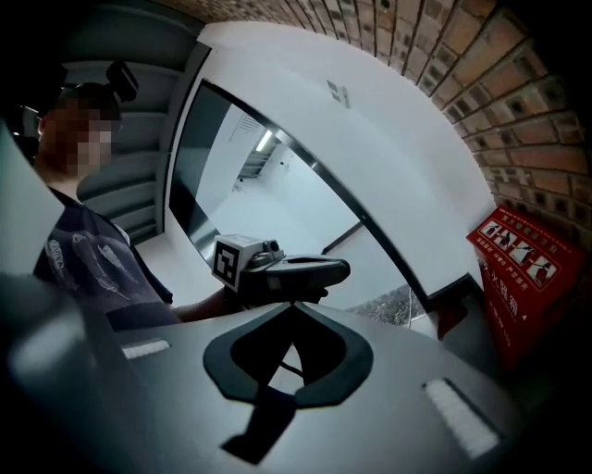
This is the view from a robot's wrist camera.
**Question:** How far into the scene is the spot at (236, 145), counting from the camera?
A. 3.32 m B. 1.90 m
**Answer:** B

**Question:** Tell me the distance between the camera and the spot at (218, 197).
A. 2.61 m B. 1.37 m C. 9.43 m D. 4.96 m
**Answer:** A

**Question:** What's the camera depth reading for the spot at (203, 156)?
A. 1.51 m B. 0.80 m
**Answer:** A

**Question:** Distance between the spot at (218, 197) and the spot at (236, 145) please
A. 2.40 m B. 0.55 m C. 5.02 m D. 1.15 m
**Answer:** D

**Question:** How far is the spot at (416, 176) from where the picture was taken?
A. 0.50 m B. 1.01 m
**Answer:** A

